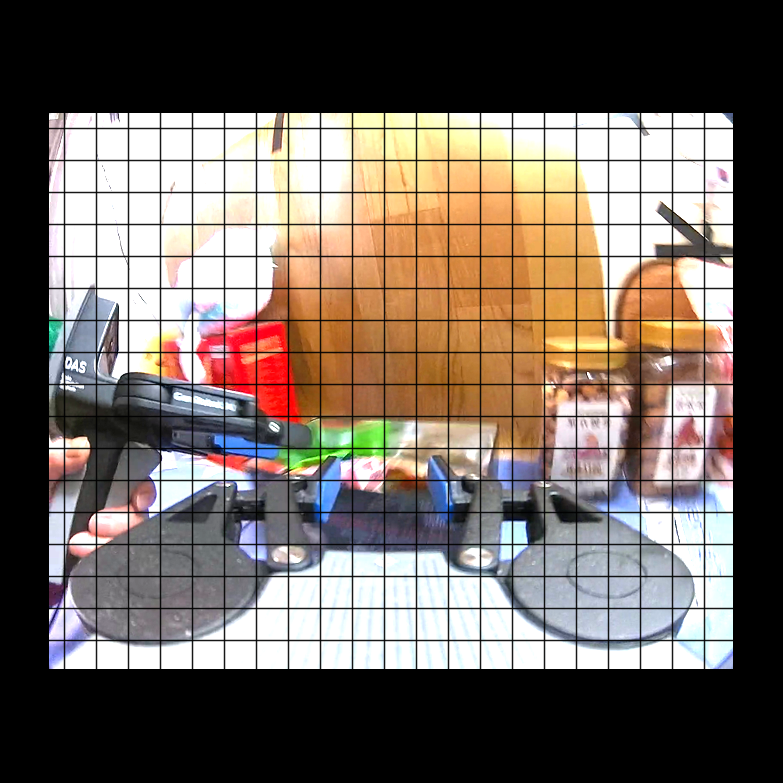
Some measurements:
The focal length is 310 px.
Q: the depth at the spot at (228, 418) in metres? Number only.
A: 0.161
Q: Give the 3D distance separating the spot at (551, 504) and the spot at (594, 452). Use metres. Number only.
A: 0.239
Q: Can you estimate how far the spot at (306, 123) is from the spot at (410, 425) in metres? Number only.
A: 0.464
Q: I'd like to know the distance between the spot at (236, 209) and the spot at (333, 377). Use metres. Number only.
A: 0.342
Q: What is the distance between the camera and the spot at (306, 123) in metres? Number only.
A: 0.351
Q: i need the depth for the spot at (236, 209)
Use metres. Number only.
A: 0.447
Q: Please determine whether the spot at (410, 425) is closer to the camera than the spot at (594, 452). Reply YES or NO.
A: NO
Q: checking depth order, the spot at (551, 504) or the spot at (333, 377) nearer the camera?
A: spot at (551, 504)
